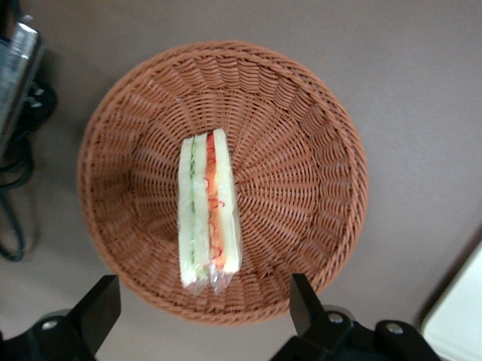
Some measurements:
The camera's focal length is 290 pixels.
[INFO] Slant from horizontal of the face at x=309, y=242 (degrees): 62
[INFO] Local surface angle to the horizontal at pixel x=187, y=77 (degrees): 61
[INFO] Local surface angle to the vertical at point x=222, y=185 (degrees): 52
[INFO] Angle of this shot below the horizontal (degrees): 79
